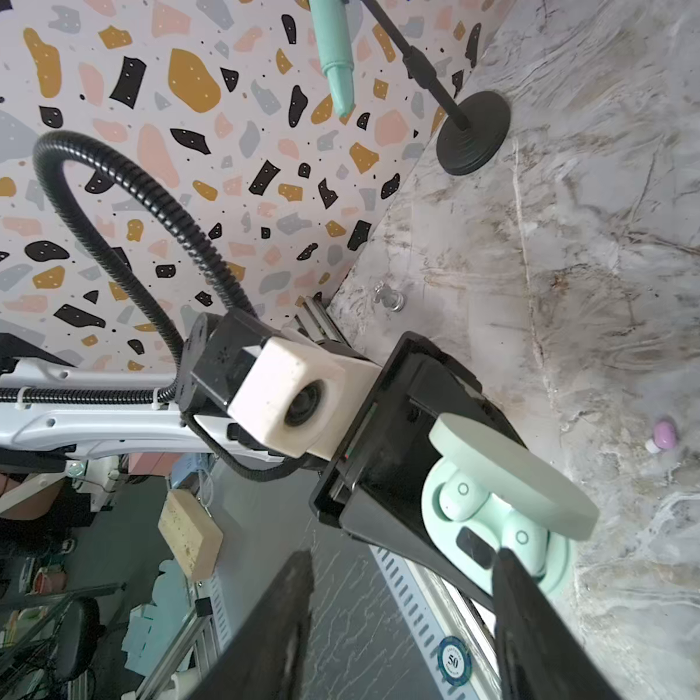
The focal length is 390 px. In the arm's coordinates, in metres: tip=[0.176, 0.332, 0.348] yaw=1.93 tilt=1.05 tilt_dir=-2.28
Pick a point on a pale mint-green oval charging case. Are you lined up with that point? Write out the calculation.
Pale mint-green oval charging case: pixel (528, 487)
Spot straight below the gripper: (652, 534)
Gap right in the image ≈ 0.019 m (measured in the arm's xy plane; from this camera angle, the point appears left of the landing spot)
Gap up in the image ≈ 0.019 m
Image right, in the arm's axes = (cos(yaw), sin(yaw)) = (cos(1.93), sin(1.93)) = (-0.352, 0.936)
Image up, in the arm's axes = (-sin(yaw), cos(yaw)) = (-0.936, -0.352)
Move = gap right * image right + gap up * image up = 0.019 * (-0.352, 0.936) + 0.019 * (-0.936, -0.352) = (-0.024, 0.011) m
New position = tip + move = (0.176, 0.332) + (-0.024, 0.011) = (0.152, 0.343) m
Length of the move = sqrt((-0.024)^2 + 0.011^2) = 0.026 m
Lined up (within 0.02 m)? 0.026 >= 0.02, so no
